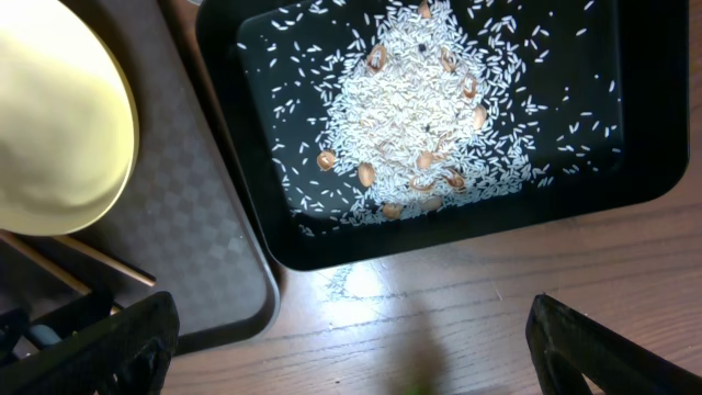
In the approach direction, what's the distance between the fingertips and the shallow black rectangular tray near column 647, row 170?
15.1 centimeters or so.
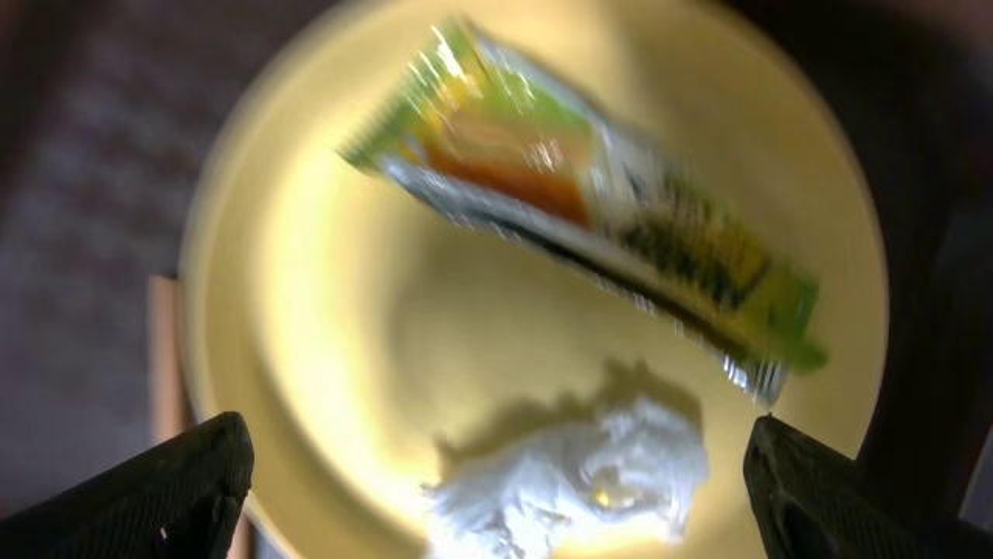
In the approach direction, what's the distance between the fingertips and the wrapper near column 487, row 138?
7.1 centimeters or so.
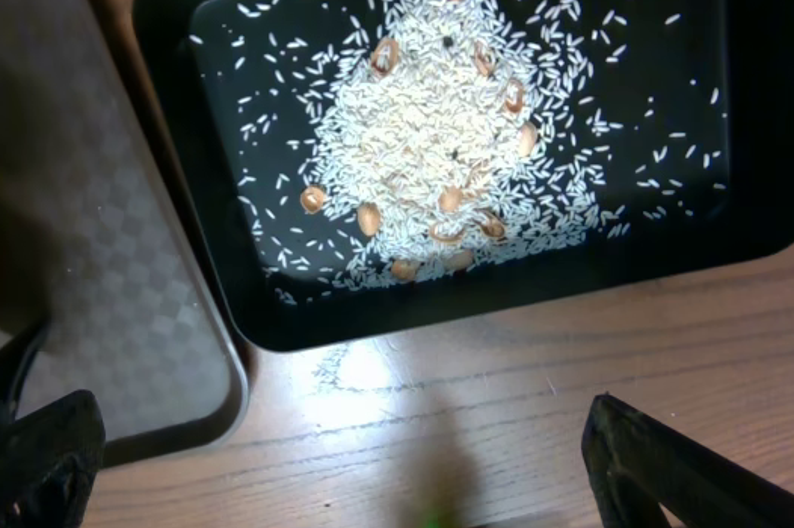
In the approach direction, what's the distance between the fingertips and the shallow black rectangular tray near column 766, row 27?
16.3 centimeters or so.
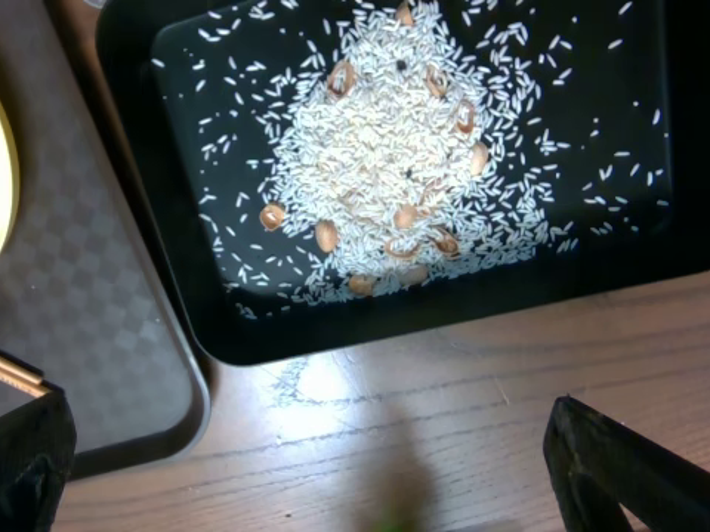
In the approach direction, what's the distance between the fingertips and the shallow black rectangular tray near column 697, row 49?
16.9 centimeters or so.
